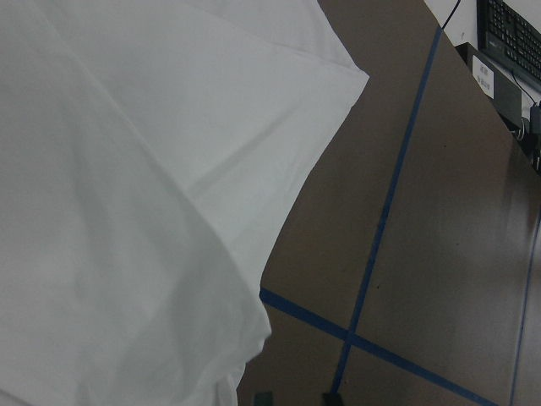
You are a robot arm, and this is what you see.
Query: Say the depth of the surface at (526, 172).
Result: 67.1 centimeters.
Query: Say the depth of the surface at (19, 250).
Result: 20.1 centimeters.
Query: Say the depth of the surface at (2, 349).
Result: 19.4 centimeters.
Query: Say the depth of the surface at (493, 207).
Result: 57.7 centimeters.
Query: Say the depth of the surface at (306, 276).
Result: 33.2 centimeters.
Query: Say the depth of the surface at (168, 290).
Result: 24.5 centimeters.
